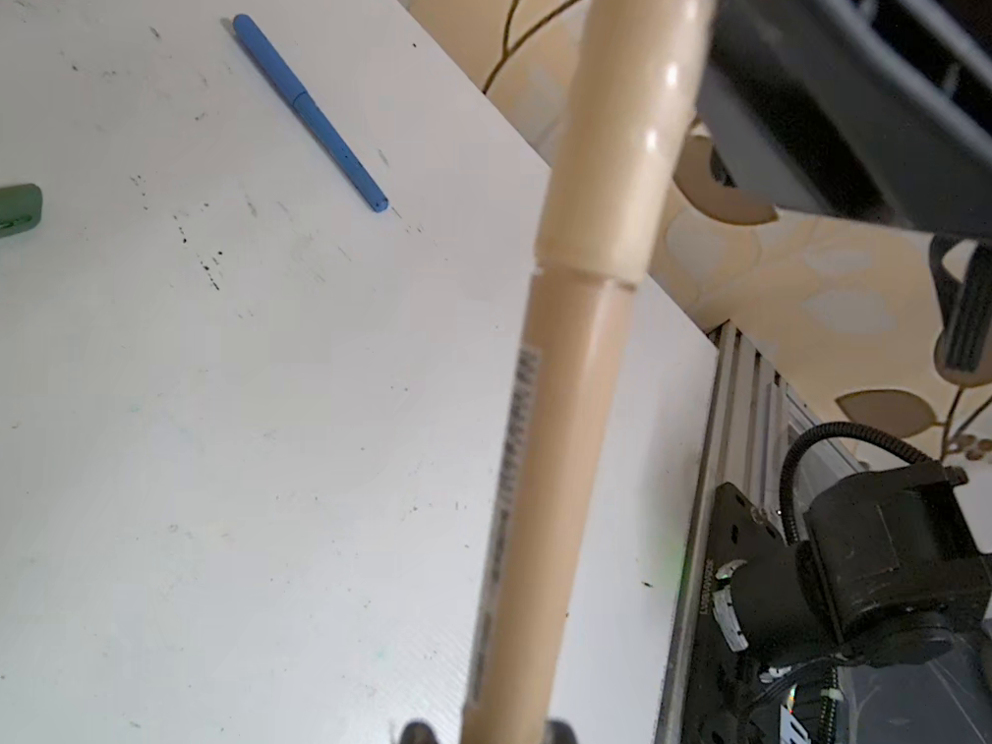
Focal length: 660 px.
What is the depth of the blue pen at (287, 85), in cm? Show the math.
Physical size ≈ 13.9 cm
Edges: (236, 16), (382, 211)
Size in the image = √((382 − 236)² + (211 − 16)²) = 244 px
Distance from the camera = focal length × physical size ÷ size in the image = 660 × 13.9 ÷ 244 = 37.6 cm
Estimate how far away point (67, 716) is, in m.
0.208
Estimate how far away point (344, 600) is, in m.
0.281
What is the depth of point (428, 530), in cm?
32.5
